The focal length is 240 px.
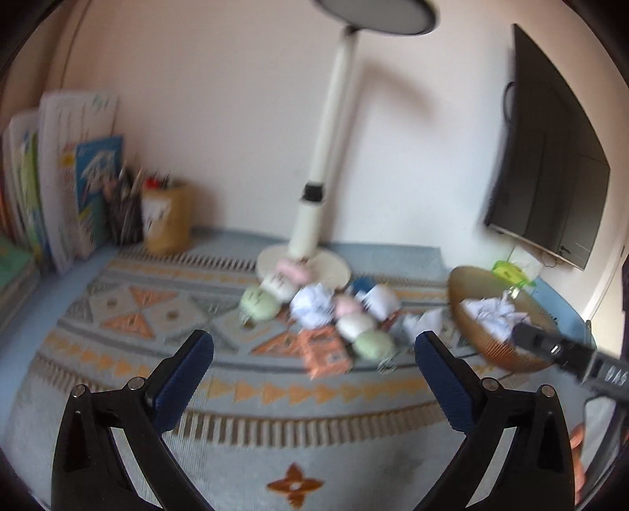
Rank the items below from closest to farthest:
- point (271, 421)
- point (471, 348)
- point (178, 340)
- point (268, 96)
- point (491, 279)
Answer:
point (271, 421)
point (178, 340)
point (471, 348)
point (268, 96)
point (491, 279)

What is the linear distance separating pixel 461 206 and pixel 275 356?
528 millimetres

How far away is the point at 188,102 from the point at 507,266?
0.896 m

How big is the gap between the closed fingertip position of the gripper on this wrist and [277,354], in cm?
14.7

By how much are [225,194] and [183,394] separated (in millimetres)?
421

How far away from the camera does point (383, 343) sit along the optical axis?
255 millimetres

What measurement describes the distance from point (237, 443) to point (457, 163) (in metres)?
0.612

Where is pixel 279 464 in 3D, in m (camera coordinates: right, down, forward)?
(-0.027, 0.165, 0.146)

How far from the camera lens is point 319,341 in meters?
0.259

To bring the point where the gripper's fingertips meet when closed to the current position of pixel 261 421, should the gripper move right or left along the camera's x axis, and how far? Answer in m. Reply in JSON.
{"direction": "left", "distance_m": 0.045}

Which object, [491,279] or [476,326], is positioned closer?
[476,326]

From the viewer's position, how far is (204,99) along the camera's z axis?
0.337 metres

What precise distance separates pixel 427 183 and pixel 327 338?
0.399 meters

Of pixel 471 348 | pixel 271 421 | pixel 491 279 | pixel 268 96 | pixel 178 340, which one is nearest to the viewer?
pixel 271 421

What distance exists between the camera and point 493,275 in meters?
0.402

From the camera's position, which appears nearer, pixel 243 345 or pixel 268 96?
pixel 243 345

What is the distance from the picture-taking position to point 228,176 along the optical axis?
16.39 inches

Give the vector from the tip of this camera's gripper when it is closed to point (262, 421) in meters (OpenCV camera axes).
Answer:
(-0.044, 0.108, 0.049)

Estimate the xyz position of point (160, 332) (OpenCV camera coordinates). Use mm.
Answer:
(-178, 82, 235)

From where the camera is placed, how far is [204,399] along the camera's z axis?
183mm

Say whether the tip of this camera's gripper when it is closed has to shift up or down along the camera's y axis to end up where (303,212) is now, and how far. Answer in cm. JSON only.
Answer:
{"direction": "up", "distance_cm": 11.7}

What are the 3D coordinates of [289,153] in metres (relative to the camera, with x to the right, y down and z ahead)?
(-0.040, -0.198, 0.409)

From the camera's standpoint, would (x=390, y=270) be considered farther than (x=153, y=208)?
Yes

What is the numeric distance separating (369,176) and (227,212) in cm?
29.0

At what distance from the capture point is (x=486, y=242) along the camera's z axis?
553 millimetres

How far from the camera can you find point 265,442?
162 millimetres

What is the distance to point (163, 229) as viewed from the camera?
0.342 metres
